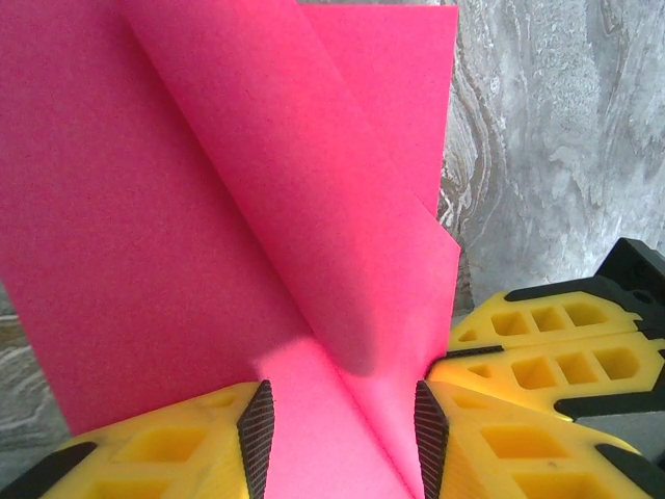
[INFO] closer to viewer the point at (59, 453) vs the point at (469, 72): the point at (59, 453)
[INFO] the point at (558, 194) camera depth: 209 mm
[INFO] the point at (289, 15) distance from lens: 66 mm
